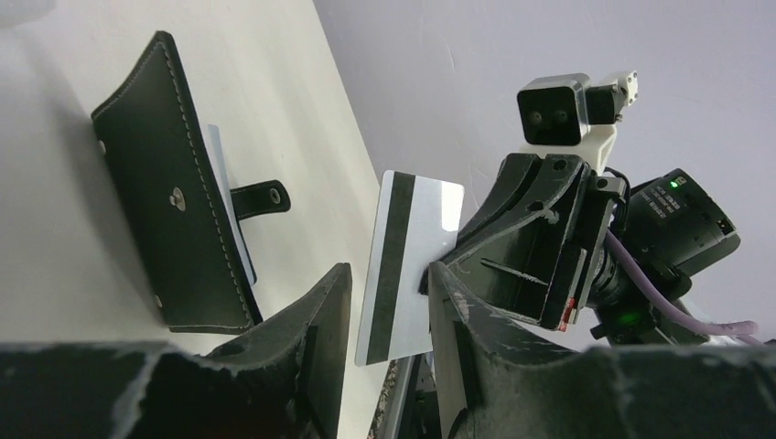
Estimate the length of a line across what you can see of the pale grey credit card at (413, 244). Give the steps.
Actual size ≈ 8.4 cm
Endpoints: (395, 357), (424, 178)
Size in the image = sqrt((424 - 395)^2 + (357 - 178)^2) = 181 px
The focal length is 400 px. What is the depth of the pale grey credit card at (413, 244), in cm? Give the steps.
Distance = focal length * actual size / size in the image = 400 * 8.4 / 181 = 18.6 cm
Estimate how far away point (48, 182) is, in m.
0.154
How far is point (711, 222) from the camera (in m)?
0.251
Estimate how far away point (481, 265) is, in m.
0.206
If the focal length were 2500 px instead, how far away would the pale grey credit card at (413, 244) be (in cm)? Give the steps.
Distance = focal length * actual size / size in the image = 2500 * 8.4 / 181 = 116.0 cm
